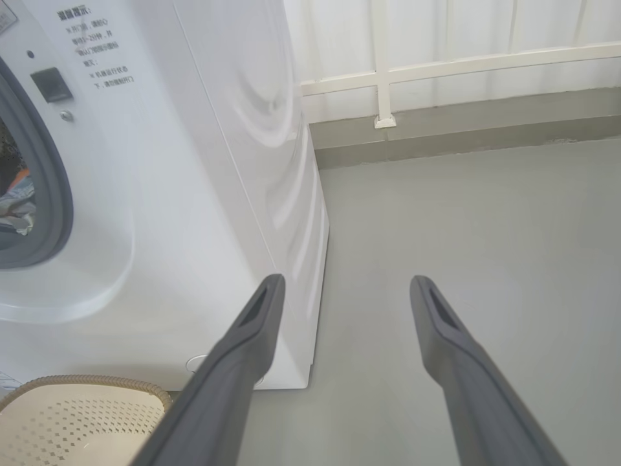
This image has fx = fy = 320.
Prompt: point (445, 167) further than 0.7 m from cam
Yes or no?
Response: yes

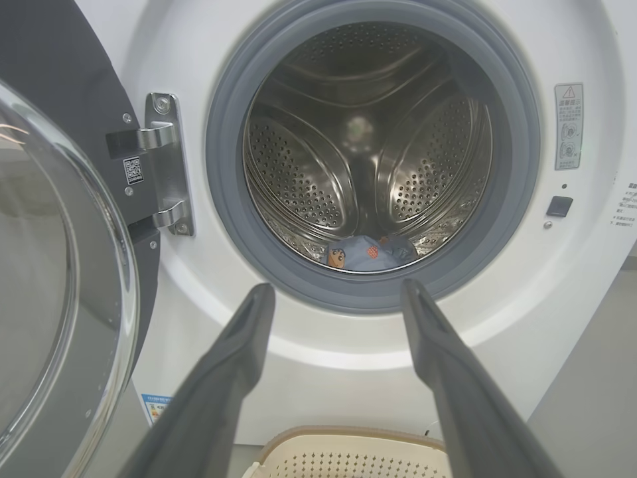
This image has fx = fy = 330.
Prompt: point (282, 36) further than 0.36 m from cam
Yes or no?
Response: no

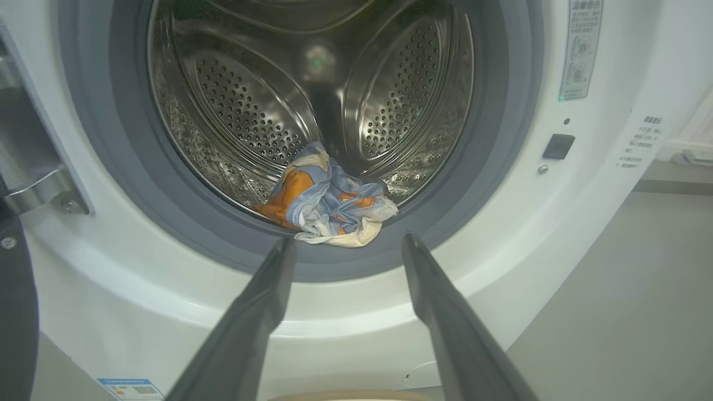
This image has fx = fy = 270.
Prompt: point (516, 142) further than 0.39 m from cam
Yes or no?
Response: no

